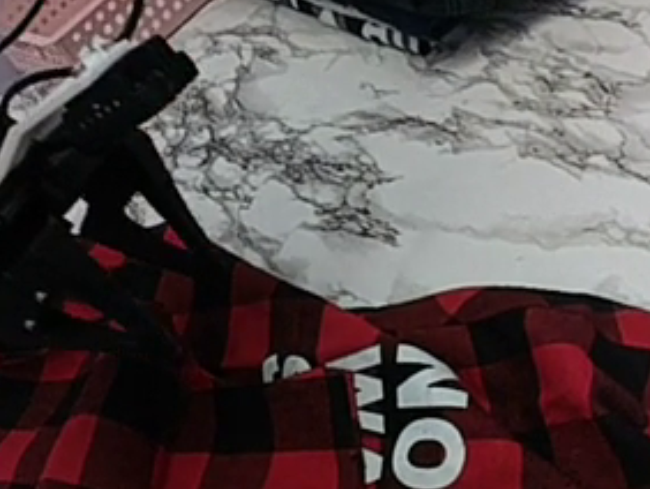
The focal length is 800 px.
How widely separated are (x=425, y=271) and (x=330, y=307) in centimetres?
7.9

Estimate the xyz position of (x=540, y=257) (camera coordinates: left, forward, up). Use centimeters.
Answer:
(-12.3, 44.4, -0.7)

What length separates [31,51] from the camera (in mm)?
716

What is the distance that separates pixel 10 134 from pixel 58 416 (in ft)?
0.734

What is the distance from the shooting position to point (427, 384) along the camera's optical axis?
1.207ft

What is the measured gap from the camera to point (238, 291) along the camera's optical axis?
468mm

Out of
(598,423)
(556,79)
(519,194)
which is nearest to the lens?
(598,423)

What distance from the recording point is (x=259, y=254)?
522 millimetres

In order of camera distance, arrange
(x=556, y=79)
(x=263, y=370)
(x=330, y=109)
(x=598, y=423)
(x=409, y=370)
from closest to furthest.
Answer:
(x=598, y=423), (x=409, y=370), (x=263, y=370), (x=556, y=79), (x=330, y=109)

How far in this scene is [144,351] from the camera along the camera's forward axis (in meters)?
0.344

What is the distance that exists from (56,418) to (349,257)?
20.8cm

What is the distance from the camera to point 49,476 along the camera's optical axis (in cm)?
39.8

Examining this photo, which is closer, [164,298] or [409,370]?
[409,370]

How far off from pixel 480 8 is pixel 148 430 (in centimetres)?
36.1

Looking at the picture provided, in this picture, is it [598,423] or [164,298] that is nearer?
[598,423]

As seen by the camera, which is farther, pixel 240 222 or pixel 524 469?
pixel 240 222

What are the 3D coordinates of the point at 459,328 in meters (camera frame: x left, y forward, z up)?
(-0.069, 0.402, -0.043)

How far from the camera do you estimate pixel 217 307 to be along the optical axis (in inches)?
18.26

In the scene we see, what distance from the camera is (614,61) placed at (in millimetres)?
527

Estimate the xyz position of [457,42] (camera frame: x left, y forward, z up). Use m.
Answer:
(-0.102, 0.598, 0.157)

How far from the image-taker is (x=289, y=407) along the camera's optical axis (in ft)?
1.348

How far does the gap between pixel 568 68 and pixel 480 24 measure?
3.71 inches

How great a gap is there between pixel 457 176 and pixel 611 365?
7.27 inches
